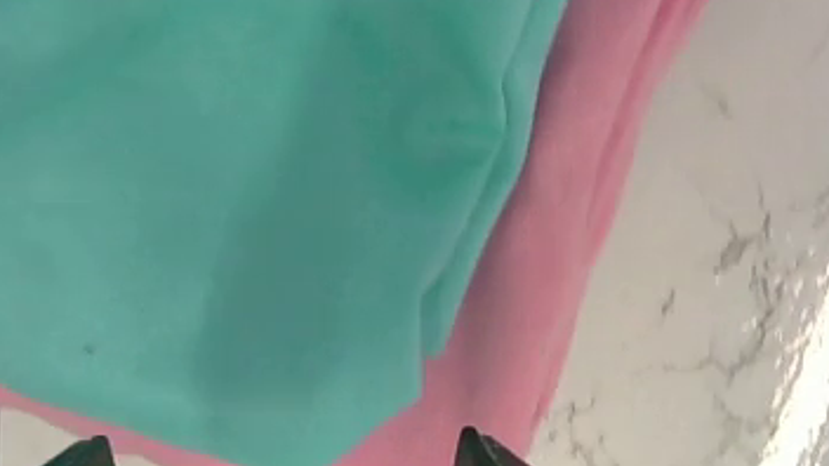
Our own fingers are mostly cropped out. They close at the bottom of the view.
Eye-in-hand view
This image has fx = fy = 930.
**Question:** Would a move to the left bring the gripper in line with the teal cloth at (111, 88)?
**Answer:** Yes.

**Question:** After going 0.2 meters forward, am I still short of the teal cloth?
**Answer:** No.

